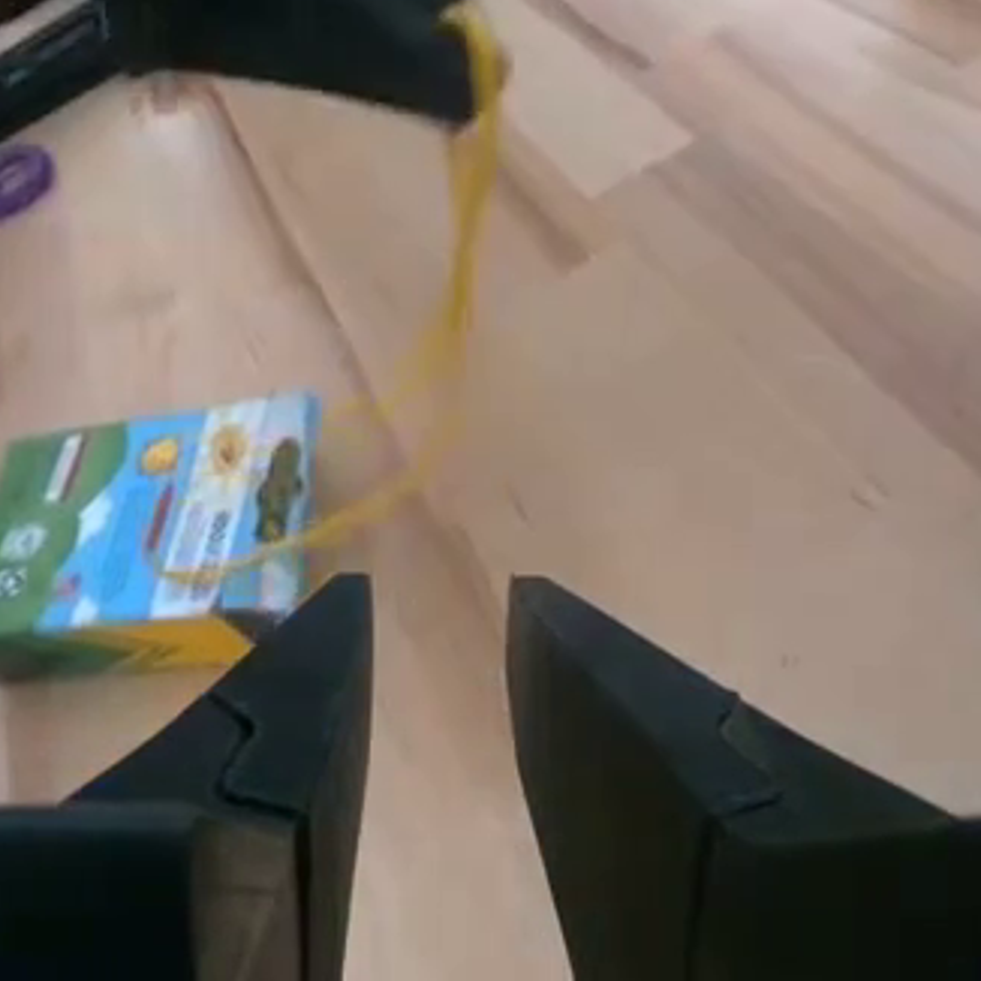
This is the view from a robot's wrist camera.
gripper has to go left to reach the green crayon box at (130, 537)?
yes

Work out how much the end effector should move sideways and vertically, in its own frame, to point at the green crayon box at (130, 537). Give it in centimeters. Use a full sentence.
Move the gripper 7.5 centimeters to the left and 6.3 centimeters down.

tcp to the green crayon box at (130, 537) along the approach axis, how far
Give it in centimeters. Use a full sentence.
Counting only the direction the gripper points, the green crayon box at (130, 537) is ahead of the jaw tips by 14.9 centimeters.

